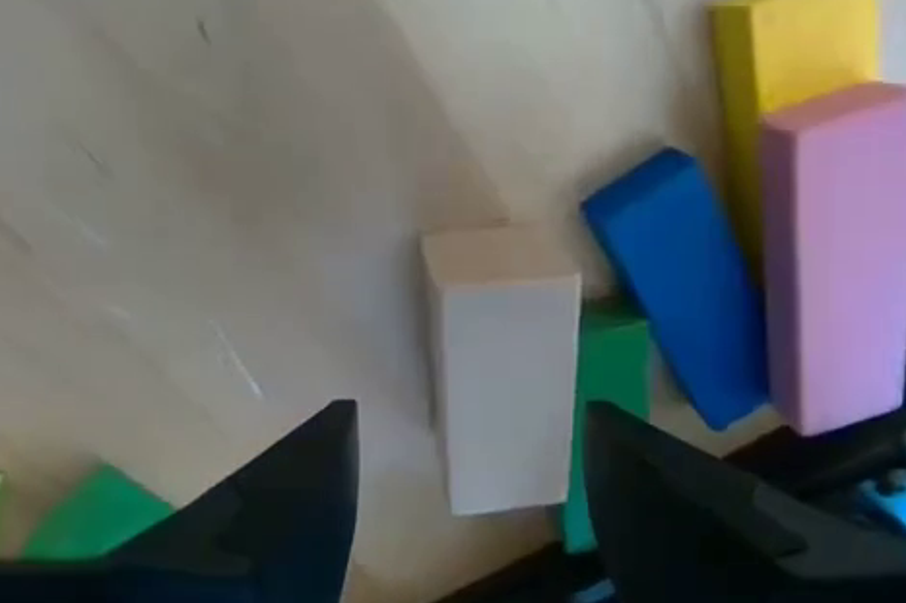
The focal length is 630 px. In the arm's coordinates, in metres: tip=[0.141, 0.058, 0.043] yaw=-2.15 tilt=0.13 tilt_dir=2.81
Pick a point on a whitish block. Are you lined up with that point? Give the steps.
Whitish block: at (501, 363)
Where the gripper would land: (462, 350)
Error right in the image ~ 0.009 m
Error up in the image ~ -0.004 m
Image right, in the arm's axes = (cos(yaw), sin(yaw)) = (cos(-2.15), sin(-2.15)) = (-0.547, -0.837)
Image up, in the arm's axes = (-sin(yaw), cos(yaw)) = (0.837, -0.547)
Move = error right * image right + error up * image up = 0.009 * (-0.547, -0.837) + (-0.004) * (0.837, -0.547) = (-0.008, -0.005) m
Target = tip + move = (0.141, 0.058) + (-0.008, -0.005) = (0.133, 0.053) m
Distance to move = sqrt((-0.008)**2 + (-0.005)**2) = 0.009 m
Lined up (within 0.02 m)? 0.009 < 0.02, so yes
